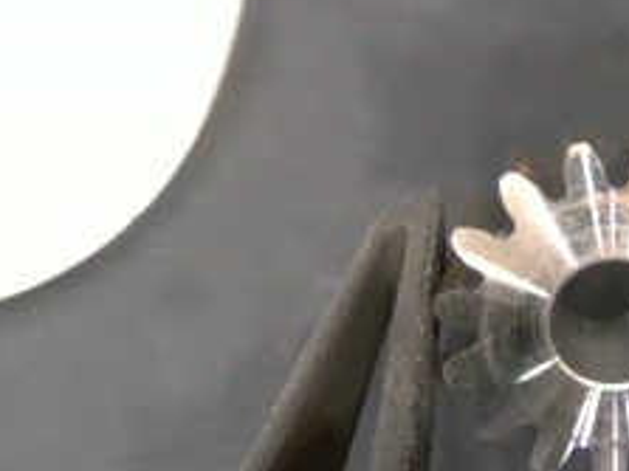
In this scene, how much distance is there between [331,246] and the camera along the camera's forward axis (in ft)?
0.523

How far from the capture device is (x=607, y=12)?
0.139m

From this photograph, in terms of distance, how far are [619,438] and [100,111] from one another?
0.328 feet

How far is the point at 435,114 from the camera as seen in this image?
150 mm

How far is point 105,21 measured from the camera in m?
0.157

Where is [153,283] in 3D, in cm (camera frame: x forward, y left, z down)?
(17.0, 2.7, 0.9)

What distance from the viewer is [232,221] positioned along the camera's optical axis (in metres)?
0.164

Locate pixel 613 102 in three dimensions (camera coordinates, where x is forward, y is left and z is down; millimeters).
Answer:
(141, -48, -21)

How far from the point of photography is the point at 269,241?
0.533 feet

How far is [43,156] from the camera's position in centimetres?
16.4

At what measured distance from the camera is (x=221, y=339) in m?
0.169

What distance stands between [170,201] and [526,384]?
8.2 centimetres

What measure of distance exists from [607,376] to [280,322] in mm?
76

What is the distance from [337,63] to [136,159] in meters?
0.036

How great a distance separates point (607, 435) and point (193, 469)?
9.4cm

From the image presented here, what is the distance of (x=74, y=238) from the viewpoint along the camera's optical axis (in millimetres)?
167

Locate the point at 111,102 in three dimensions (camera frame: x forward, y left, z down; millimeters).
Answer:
(159, 31, -21)
